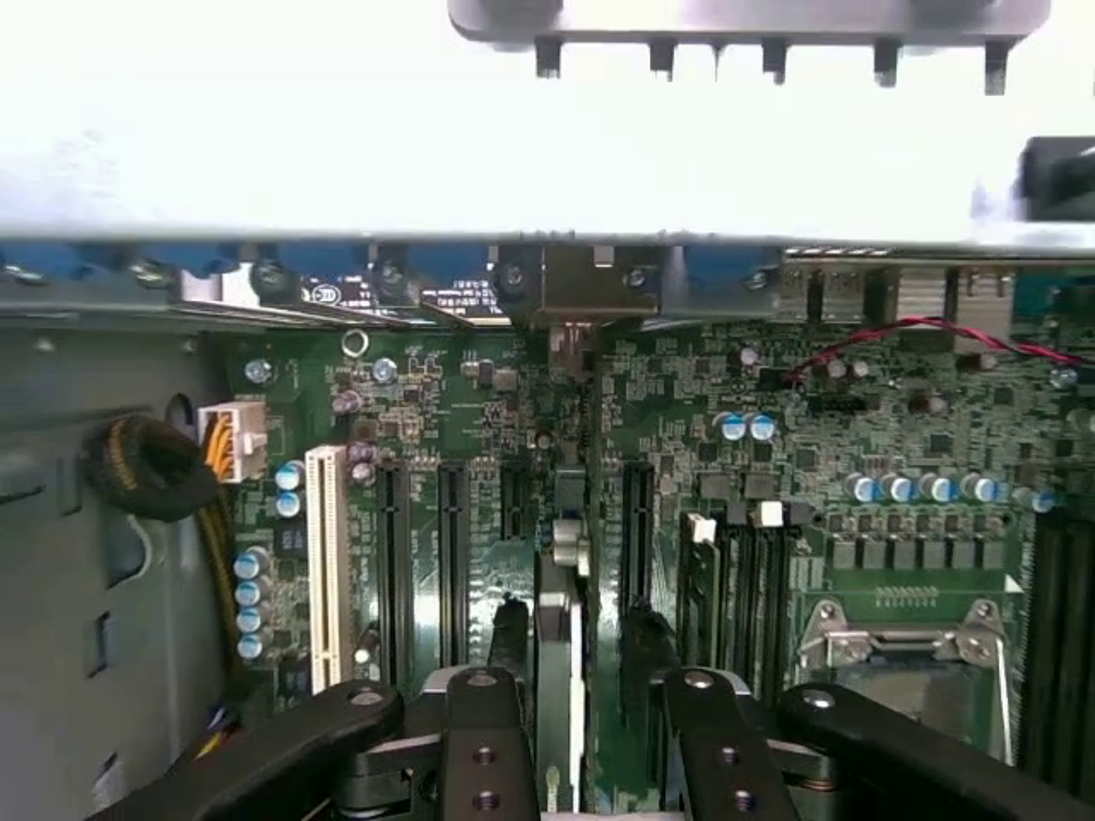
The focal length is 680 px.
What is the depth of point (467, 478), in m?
0.22
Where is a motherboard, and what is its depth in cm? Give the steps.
Position in the image: (724, 496)
Endpoints: (238, 577), (1031, 553)
Size in the image = sqrt((1031 - 238)^2 + (577 - 553)^2) = 793 px
Real size: about 27.1 cm
Distance from the camera = focal length * real size / size in the image = 680 * 27.1 / 793 = 23.2 cm
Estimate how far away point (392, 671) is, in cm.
22.9
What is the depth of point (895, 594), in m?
0.23
